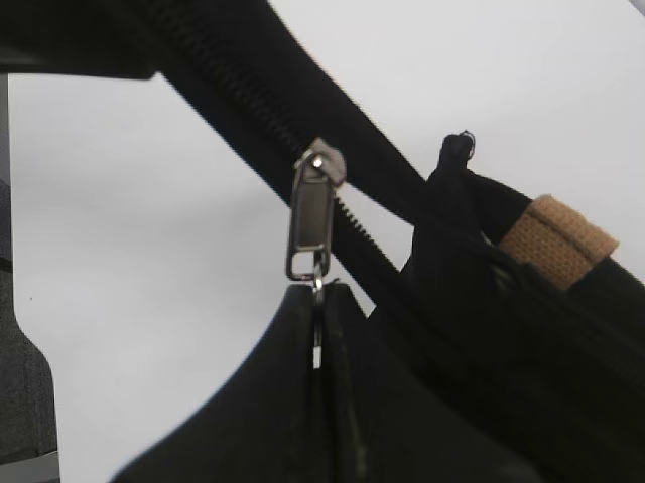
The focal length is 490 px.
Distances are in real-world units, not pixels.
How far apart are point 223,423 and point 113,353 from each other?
12.50 inches

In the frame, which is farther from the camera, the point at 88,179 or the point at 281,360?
the point at 88,179

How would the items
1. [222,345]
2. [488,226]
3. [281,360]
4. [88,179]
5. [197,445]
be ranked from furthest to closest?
[88,179]
[222,345]
[488,226]
[281,360]
[197,445]

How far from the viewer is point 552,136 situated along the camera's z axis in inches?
15.24

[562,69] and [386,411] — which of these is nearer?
[386,411]

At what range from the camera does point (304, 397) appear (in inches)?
2.95

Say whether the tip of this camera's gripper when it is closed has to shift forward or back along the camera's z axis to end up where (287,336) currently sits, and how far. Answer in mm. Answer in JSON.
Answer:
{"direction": "back", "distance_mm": 29}

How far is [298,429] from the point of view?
66 mm

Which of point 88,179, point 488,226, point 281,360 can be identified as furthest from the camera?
point 88,179

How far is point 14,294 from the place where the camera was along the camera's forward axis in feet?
1.24

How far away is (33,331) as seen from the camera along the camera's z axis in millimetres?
362

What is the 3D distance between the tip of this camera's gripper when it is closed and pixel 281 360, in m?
0.04

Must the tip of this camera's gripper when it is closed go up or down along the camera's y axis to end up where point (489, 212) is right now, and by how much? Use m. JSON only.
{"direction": "up", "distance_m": 0.029}

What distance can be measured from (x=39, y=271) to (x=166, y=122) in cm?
15.7

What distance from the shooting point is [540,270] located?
0.18 metres

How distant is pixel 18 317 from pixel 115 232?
9.0cm

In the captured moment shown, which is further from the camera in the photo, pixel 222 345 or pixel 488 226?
pixel 222 345

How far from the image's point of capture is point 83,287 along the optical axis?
373mm

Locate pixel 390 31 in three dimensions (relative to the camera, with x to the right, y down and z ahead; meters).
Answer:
(0.060, -0.175, 0.453)

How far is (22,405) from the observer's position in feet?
3.53

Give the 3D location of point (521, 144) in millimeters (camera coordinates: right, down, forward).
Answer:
(153, -61, 386)

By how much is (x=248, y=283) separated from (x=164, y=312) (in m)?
0.06

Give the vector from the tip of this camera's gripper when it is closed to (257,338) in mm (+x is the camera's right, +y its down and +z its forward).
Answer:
(-45, 54, 220)

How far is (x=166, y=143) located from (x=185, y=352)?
181mm

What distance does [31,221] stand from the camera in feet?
1.32

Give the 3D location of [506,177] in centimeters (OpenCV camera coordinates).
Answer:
(13.7, -3.4, 37.5)

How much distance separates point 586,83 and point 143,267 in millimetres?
381
